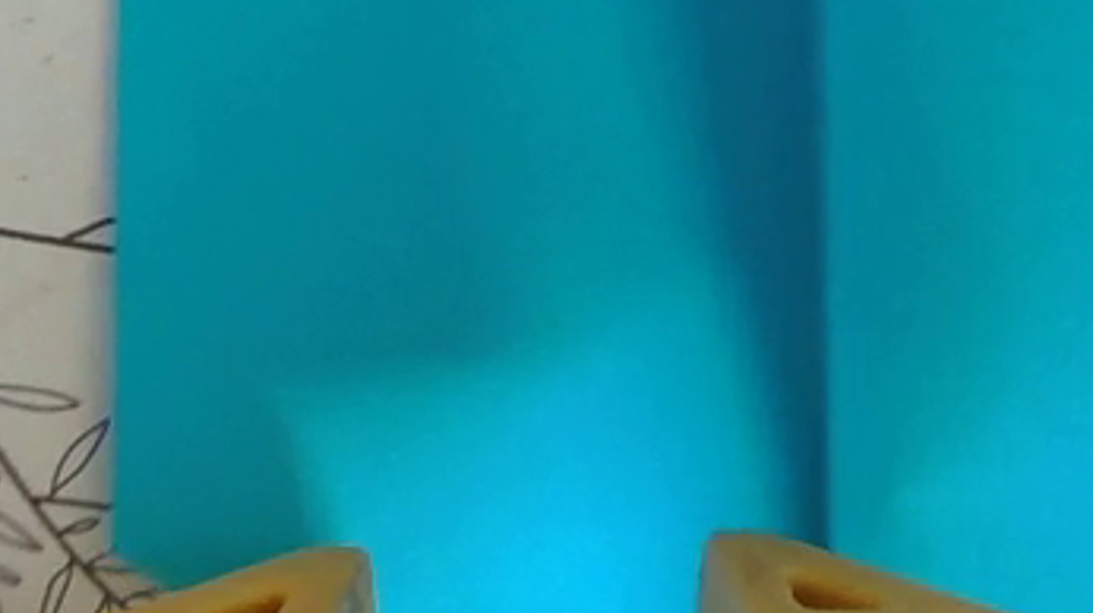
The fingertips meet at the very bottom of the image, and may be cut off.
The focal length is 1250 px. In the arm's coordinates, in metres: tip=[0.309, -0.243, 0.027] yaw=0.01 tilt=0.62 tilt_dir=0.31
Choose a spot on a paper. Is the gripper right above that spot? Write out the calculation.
Paper: at (557, 11)
Where the gripper would land: (460, 532)
Gap right in the image: about 0.009 m
Gap up in the image: about 0.043 m
Image right, in the arm's axes = (cos(yaw), sin(yaw)) = (cos(0.01), sin(0.01)) = (1.000, 0.010)
Image up, in the arm's axes = (-sin(yaw), cos(yaw)) = (-0.010, 1.000)
Move = gap right * image right + gap up * image up = 0.009 * (1.000, 0.010) + 0.043 * (-0.010, 1.000) = (0.009, 0.043) m
Target = tip + move = (0.309, -0.243) + (0.009, 0.043) = (0.318, -0.200) m
Length of the move = sqrt(0.009^2 + 0.043^2) = 0.044 m
Lined up (within 0.02 m)? 0.044 >= 0.02, so no
